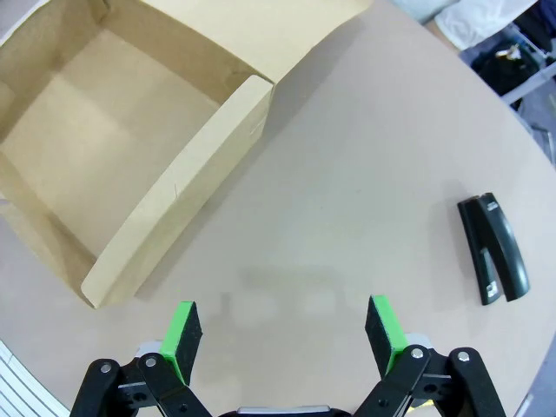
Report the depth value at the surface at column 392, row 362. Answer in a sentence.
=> The camera sees the surface at column 392, row 362 at a depth of 9.6 cm.
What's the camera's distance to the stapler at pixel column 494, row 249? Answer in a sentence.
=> The camera sees the stapler at pixel column 494, row 249 at a depth of 25.7 cm.
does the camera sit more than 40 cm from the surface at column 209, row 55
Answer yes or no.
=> No.
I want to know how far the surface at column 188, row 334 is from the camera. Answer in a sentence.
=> The surface at column 188, row 334 sits 11.6 cm from the camera.
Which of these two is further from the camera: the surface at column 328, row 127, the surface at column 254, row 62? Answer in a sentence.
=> Comparing the surface at column 328, row 127 with the surface at column 254, row 62, the object at greater depth is the surface at column 328, row 127.
